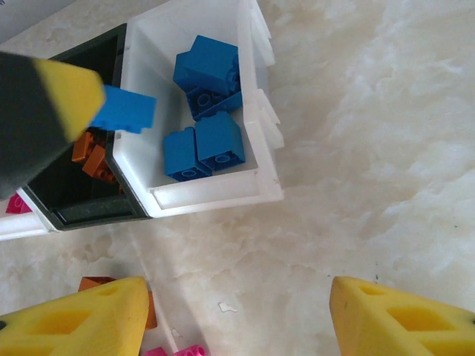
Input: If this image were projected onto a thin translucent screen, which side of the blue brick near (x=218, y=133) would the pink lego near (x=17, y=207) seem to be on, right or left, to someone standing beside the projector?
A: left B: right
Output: A
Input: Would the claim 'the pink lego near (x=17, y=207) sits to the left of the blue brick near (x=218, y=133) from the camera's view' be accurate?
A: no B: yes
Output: B
